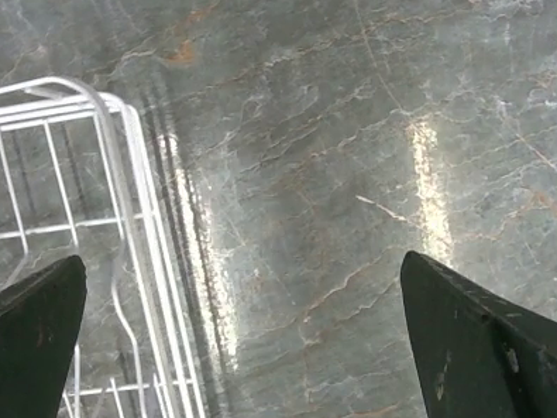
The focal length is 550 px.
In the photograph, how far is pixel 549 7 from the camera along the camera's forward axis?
1.061 feet

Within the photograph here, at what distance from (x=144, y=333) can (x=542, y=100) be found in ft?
0.934

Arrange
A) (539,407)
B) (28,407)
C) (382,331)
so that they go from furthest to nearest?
1. (382,331)
2. (28,407)
3. (539,407)

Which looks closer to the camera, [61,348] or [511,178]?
[61,348]

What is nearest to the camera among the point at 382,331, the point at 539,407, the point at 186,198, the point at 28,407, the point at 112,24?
the point at 539,407

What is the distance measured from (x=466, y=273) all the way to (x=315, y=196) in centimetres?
11.0

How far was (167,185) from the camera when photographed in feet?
1.098

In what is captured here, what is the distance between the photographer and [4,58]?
0.309m

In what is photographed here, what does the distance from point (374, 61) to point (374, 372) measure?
0.201m

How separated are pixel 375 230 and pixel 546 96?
0.423 feet

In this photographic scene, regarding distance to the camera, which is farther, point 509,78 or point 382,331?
point 382,331

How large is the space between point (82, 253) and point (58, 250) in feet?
0.049

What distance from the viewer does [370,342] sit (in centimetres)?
36.9

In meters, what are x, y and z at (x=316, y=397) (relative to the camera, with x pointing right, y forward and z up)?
(0.025, 0.377, -0.127)

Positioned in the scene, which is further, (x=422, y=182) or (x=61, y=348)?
(x=422, y=182)

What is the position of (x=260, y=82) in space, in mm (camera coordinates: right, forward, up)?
(-11, 323, 74)

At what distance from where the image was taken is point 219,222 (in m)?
0.342

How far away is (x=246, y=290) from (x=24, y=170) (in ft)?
0.509

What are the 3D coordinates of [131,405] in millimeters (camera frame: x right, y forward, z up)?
(-98, 367, -132)

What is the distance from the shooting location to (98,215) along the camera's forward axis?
0.335 meters

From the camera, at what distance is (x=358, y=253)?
353mm

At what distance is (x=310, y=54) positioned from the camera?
0.321 metres

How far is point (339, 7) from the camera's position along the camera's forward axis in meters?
0.315
